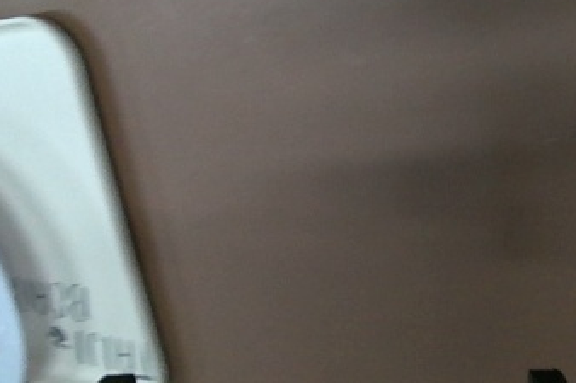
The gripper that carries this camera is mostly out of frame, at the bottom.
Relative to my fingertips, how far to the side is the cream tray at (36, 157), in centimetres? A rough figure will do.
left 21 cm
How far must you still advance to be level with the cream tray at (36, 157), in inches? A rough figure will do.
10 in
